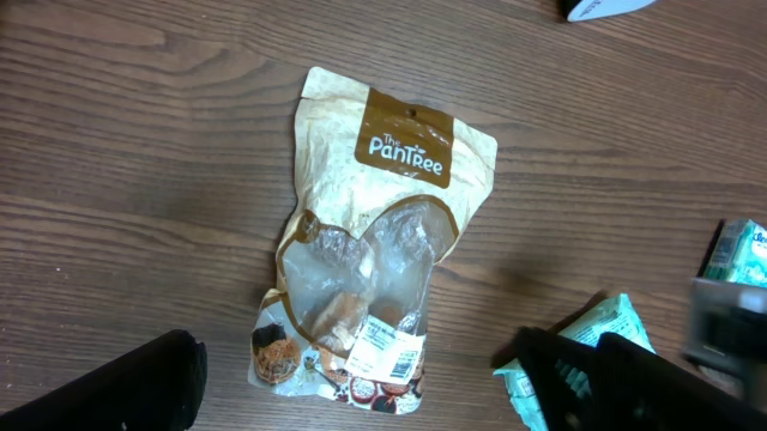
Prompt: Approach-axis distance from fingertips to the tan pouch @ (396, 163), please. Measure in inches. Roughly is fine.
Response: 7 in

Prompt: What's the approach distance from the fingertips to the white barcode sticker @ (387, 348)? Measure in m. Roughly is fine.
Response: 0.13 m

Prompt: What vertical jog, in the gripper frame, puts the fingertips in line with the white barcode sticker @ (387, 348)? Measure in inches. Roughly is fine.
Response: 5 in down

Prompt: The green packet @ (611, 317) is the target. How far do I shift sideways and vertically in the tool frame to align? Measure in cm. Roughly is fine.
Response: 19 cm to the right, 14 cm down

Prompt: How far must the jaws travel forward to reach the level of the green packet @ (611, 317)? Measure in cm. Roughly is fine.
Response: 18 cm

